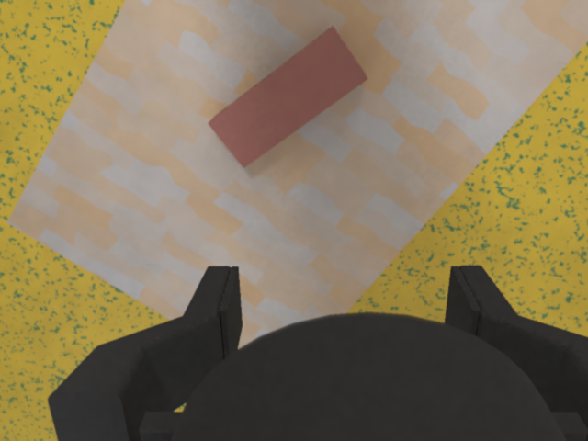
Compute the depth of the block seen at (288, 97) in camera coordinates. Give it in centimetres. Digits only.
36.5
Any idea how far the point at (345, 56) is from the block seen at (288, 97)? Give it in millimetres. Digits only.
47
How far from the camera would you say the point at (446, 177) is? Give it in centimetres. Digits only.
40.8
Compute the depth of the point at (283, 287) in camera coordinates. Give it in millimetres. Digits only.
453
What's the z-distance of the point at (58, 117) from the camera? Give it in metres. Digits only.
0.408
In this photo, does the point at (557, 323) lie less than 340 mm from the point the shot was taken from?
No.
